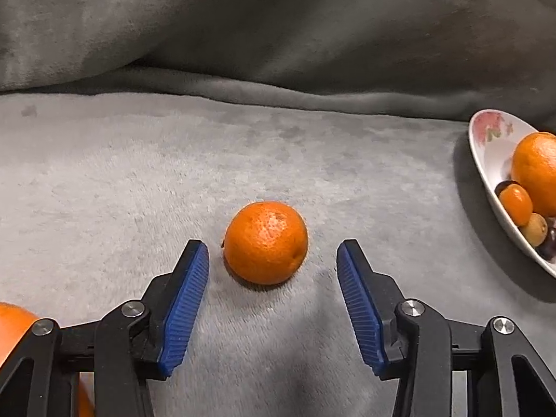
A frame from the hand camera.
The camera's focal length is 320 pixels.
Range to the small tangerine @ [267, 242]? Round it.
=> Depth: 5 in.
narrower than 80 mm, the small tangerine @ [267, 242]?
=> Yes.
